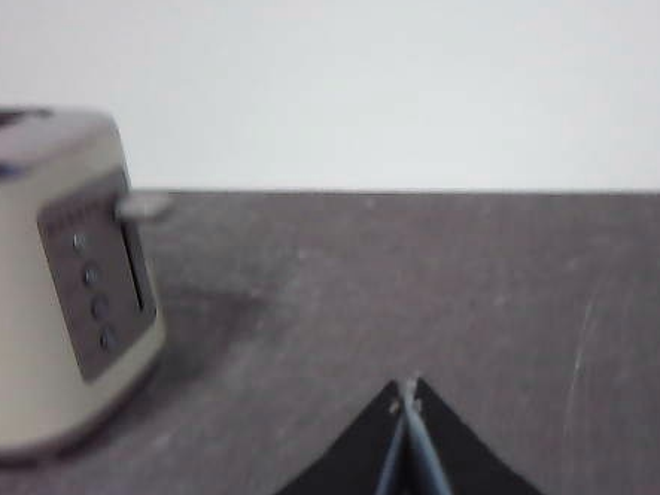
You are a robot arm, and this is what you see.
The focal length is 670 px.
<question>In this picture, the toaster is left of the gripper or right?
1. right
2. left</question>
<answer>2</answer>
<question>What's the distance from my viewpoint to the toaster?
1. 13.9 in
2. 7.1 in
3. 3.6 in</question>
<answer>1</answer>
